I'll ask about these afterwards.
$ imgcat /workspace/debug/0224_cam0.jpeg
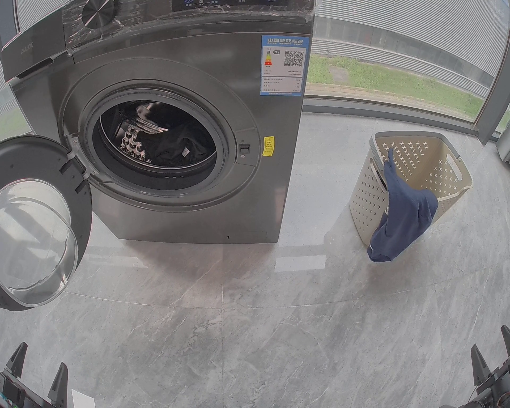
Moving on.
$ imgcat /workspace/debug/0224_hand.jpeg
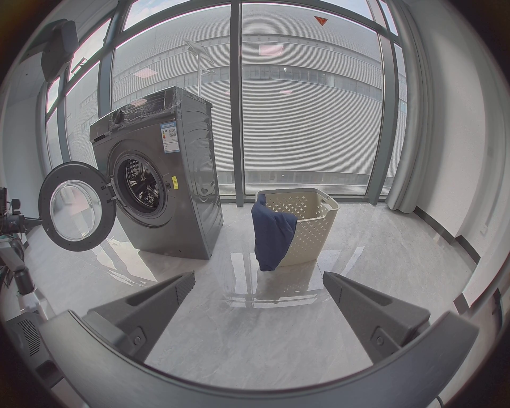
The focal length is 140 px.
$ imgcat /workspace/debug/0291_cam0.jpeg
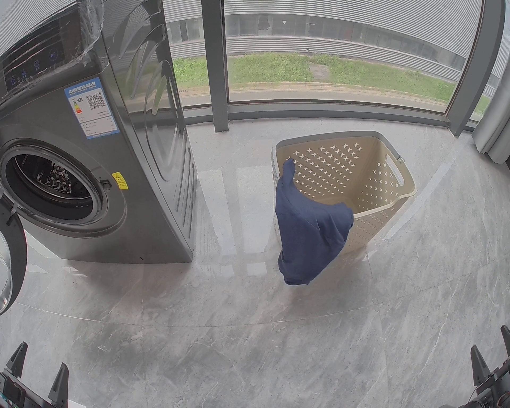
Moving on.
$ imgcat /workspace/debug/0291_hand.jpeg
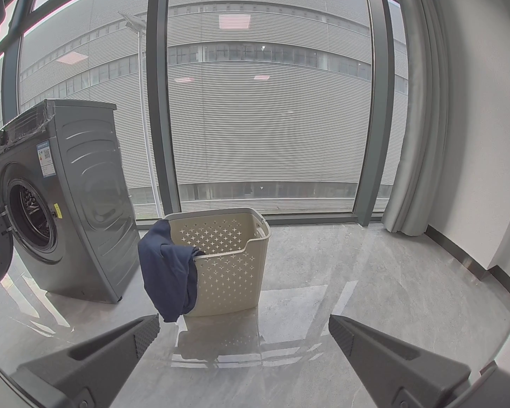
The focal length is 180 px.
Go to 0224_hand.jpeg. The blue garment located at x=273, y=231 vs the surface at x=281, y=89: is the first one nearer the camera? yes
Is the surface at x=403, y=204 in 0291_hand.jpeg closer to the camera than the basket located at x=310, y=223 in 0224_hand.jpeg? no
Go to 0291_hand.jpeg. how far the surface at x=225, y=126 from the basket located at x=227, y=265 930 mm
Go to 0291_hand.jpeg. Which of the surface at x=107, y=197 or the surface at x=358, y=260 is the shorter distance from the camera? the surface at x=107, y=197
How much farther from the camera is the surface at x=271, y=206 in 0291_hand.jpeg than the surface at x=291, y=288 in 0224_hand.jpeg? 830 mm
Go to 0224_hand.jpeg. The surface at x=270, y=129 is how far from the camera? 1110 mm
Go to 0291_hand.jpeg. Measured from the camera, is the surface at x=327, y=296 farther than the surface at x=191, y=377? yes
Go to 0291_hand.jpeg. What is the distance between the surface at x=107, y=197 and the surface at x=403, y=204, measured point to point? 1803 mm
